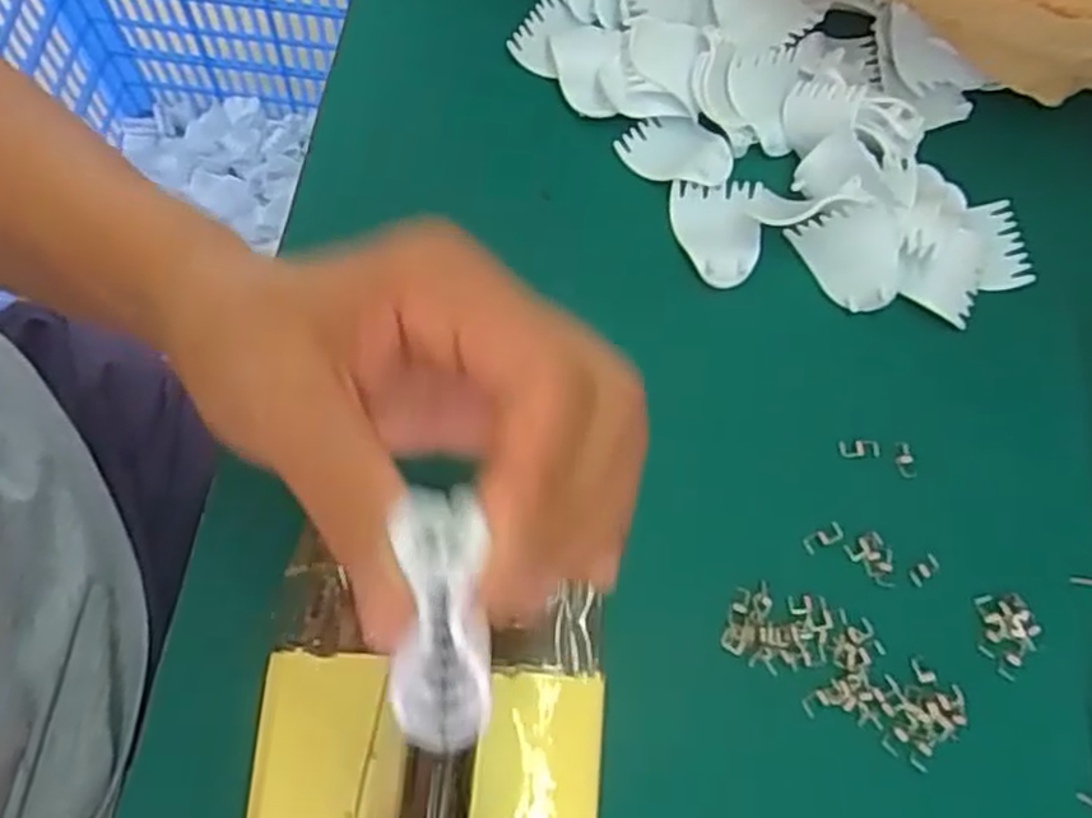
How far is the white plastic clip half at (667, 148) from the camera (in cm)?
38.4
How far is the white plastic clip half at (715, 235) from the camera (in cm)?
37.3
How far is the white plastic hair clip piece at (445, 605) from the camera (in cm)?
17.9
